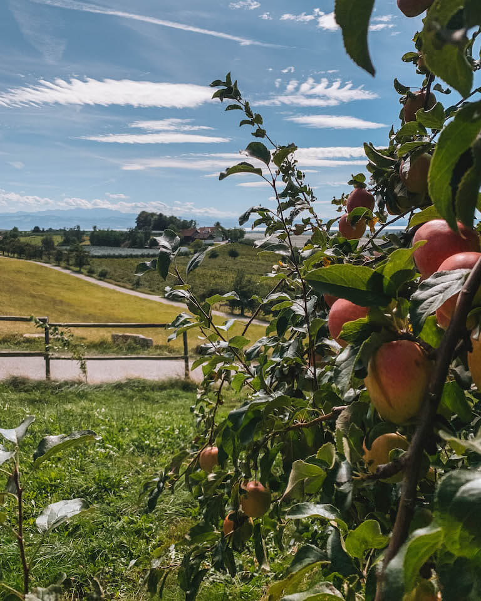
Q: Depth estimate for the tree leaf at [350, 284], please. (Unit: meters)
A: Looks like 0.707 meters.
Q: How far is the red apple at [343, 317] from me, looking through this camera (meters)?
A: Looks like 0.746 meters.
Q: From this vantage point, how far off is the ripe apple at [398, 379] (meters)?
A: Somewhere near 0.705 meters.
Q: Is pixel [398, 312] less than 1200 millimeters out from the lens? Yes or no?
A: Yes
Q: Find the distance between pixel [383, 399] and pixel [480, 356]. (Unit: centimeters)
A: Best guess: 10.6 centimeters.
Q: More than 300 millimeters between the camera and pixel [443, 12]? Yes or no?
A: Yes
